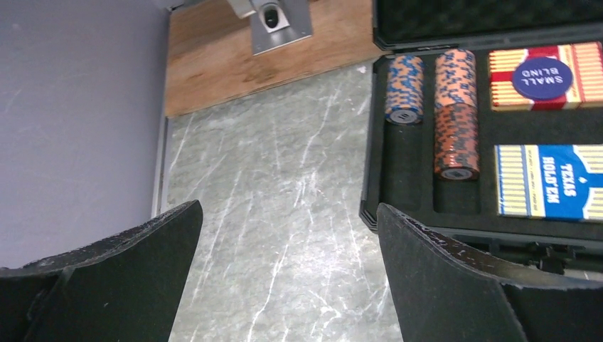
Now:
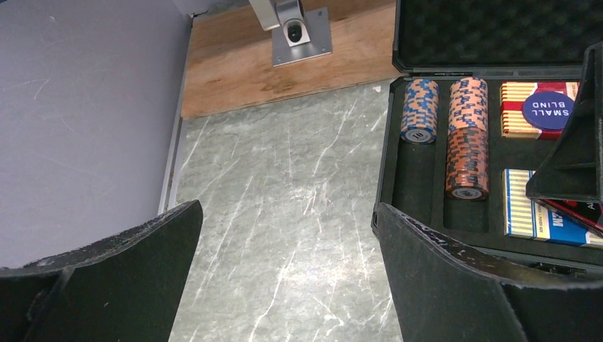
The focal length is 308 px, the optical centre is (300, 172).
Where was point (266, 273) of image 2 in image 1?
[260, 268]
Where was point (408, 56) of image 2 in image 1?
[389, 32]
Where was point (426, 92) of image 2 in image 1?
[409, 69]
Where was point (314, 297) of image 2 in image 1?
[310, 290]
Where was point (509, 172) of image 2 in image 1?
[500, 148]
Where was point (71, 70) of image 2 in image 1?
[43, 79]
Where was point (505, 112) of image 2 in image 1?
[493, 84]
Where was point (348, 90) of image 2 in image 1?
[331, 74]
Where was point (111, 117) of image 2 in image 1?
[93, 122]
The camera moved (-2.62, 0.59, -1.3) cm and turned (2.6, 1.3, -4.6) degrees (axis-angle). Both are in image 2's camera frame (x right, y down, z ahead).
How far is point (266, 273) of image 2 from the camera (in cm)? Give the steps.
In image 1: (260, 268)
Lens distortion: small
Corrected for the turn = (260, 268) rotated by (-2.6, -1.3, 4.6) degrees = (244, 280)
Disparity in x = 244 - 266 = -22 px
Pixels from centre = 244 - 300 = -56 px
Depth = (focal length * move right - pixels from centre * move ahead) / disparity = (308 * (-2.62) - (-56) * (-1.3)) / (-22) = (-806.96 - 72.8) / (-22) = -879.76 / (-22) = 40.0 cm
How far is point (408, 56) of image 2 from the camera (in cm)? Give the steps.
In image 1: (389, 32)
Lens distortion: small
Corrected for the turn = (389, 32) rotated by (-2.6, -1.3, 4.6) degrees = (390, 56)
Disparity in x = 390 - 408 = -18 px
Pixels from centre = 390 - 300 = 90 px
Depth = (focal length * move right - pixels from centre * move ahead) / disparity = (308 * (-2.62) - 90 * (-1.3)) / (-18) = (-806.96 - (-117)) / (-18) = -689.96 / (-18) = 38.3 cm
